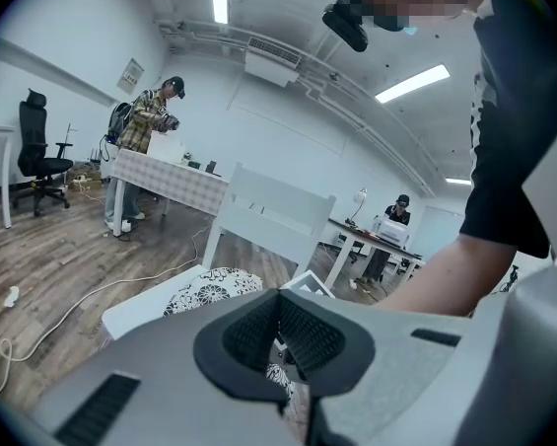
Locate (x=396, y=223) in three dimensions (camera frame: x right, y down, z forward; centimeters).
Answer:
(136.2, 1.5, 144.2)

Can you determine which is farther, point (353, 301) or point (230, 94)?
point (230, 94)

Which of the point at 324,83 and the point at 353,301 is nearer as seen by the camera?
the point at 353,301

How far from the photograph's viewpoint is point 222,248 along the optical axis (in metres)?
1.661

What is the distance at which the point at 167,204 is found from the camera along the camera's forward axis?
5.930 ft

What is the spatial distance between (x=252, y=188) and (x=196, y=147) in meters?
2.819

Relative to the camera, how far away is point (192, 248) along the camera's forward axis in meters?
1.412

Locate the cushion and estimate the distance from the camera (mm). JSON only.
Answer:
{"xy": [212, 287], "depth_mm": 334}

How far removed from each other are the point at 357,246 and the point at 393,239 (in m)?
2.062

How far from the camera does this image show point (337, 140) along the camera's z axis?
2.962m

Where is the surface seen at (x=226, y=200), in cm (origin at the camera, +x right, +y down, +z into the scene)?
(-18.9, -8.0, 51.5)

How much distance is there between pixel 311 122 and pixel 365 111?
1.395 m

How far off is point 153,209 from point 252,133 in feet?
7.279

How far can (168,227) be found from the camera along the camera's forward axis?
156.7cm

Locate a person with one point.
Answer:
(141, 120)

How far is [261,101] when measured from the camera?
8.015 feet

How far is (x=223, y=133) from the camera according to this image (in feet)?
8.197

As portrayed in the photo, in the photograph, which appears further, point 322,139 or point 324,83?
point 322,139

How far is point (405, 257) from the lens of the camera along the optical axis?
129.8 cm
